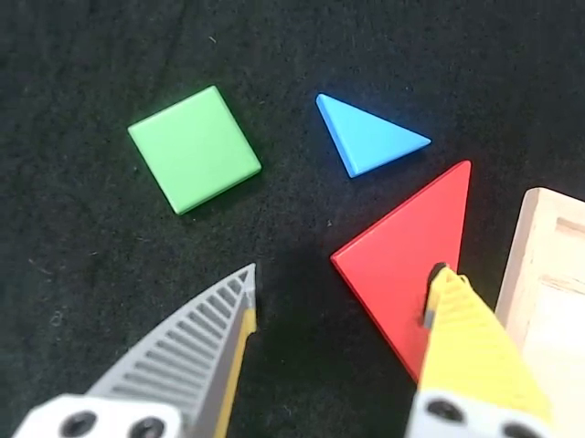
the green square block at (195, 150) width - 3.5 cm
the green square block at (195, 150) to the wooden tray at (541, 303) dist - 14.7 cm
